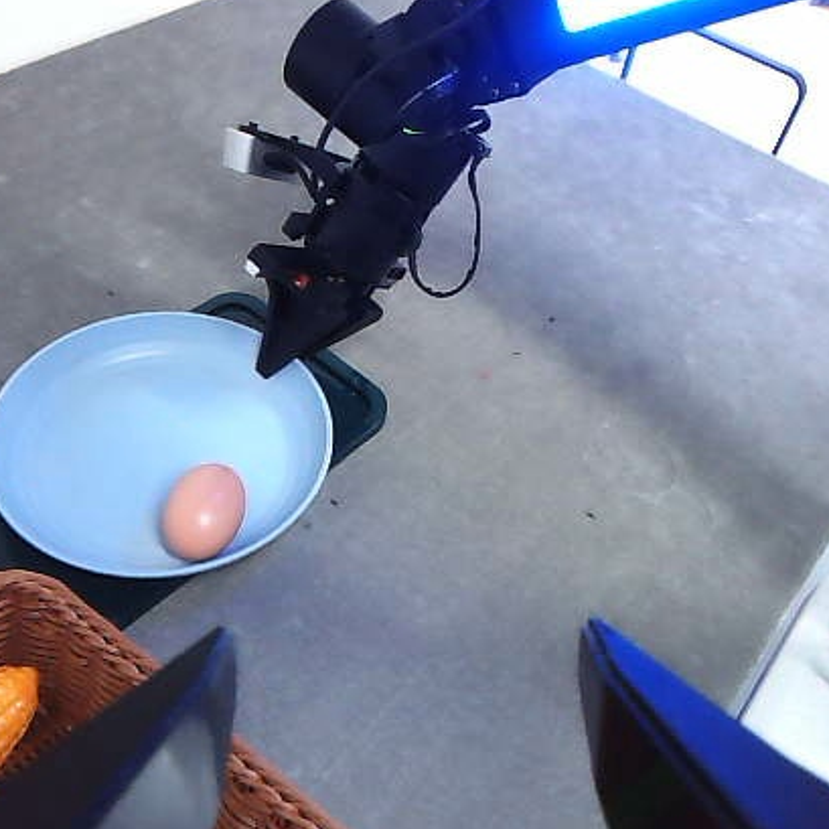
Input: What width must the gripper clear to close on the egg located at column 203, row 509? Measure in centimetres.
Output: It measures about 4.6 cm.
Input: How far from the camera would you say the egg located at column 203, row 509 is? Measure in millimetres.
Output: It's roughly 530 mm from the lens.
